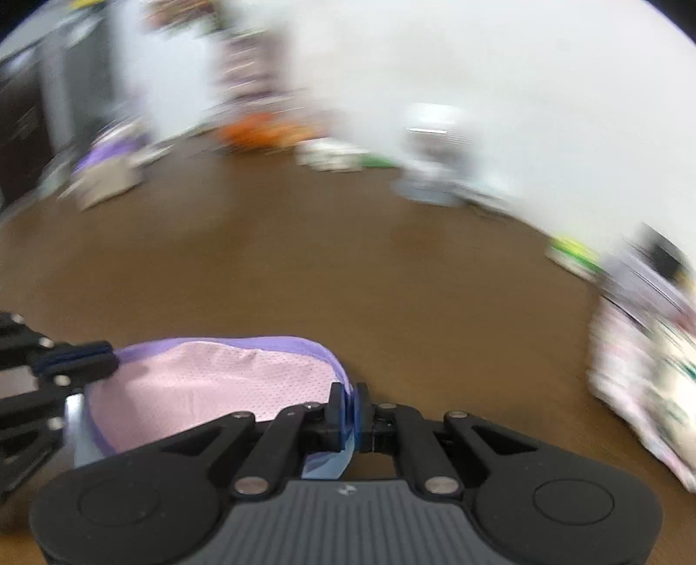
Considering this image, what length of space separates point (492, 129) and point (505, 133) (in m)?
0.019

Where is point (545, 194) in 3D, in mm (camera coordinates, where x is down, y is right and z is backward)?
(-158, 263, -348)

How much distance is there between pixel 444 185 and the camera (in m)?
0.381

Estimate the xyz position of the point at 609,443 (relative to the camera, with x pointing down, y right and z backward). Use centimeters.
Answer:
(8.8, 18.2, -15.4)

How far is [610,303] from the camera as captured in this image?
21.1 centimetres

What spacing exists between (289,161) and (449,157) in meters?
0.221

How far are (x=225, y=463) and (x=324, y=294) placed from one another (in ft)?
0.586

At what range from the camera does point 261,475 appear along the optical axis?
0.207ft

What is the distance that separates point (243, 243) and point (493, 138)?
0.348 meters

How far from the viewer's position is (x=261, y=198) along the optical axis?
344mm

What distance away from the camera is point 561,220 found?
0.345 meters

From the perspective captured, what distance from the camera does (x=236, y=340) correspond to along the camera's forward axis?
0.663 feet

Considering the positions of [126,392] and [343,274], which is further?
[343,274]

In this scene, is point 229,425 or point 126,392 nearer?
point 229,425

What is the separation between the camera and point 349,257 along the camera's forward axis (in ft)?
0.888

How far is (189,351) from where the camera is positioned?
0.191 m

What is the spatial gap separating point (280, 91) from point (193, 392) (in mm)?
659

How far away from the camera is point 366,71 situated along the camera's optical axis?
0.421 meters

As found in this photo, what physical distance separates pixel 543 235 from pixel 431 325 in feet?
0.708

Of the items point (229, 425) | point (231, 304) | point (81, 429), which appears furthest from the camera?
point (231, 304)

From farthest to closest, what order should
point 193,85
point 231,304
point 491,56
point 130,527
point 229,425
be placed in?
point 193,85 → point 491,56 → point 231,304 → point 229,425 → point 130,527

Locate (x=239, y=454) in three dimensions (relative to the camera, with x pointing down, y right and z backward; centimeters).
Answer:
(3.6, -2.8, -7.6)

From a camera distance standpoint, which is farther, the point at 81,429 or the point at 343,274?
the point at 343,274
